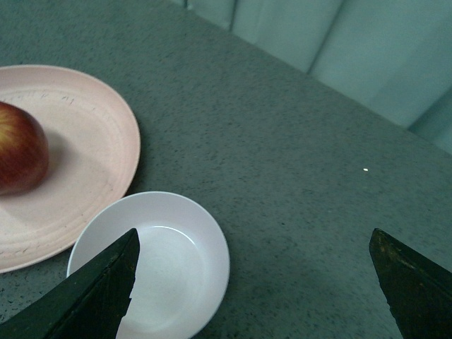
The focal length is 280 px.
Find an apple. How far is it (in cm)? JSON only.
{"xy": [24, 145], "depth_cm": 23.6}
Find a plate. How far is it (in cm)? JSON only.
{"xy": [88, 123], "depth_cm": 32.4}
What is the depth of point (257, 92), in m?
0.400
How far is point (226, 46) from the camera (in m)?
0.442
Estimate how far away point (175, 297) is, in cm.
24.8
